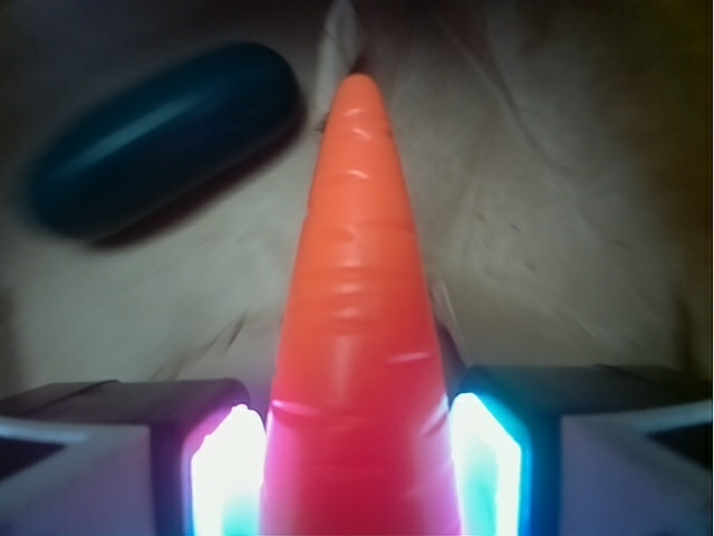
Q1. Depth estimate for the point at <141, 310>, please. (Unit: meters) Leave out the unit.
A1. 0.10

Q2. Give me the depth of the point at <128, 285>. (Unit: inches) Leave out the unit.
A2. 4

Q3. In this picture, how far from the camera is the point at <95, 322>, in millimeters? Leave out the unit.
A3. 97

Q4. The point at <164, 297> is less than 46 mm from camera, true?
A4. No

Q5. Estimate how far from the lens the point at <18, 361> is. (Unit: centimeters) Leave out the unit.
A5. 9

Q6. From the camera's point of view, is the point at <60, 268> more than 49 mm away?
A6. Yes

